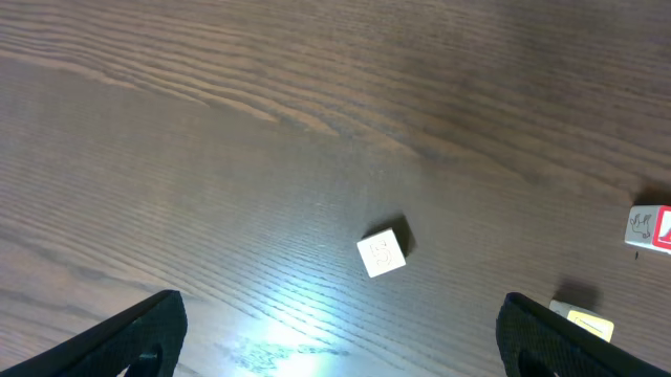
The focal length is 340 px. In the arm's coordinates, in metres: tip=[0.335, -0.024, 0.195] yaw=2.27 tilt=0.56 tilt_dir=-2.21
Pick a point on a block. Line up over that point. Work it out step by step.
Block: at (381, 251)
Going straight down, the gripper lands at: (368, 251)
Offset right in the image ≈ 0.010 m
Offset up in the image ≈ 0.001 m
Image right, in the arm's axes = (cos(yaw), sin(yaw)) = (cos(2.27), sin(2.27)) = (-0.644, 0.765)
Image up, in the arm's axes = (-sin(yaw), cos(yaw)) = (-0.765, -0.644)
Move = offset right * image right + offset up * image up = 0.010 * (-0.644, 0.765) + 0.001 * (-0.765, -0.644) = (-0.007, 0.007) m
New position = tip + move = (0.335, -0.024) + (-0.007, 0.007) = (0.328, -0.017) m
Distance to move = sqrt((-0.007)^2 + 0.007^2) = 0.010 m
Lined up before the move (within 0.02 m)? 0.010 < 0.02, so yes
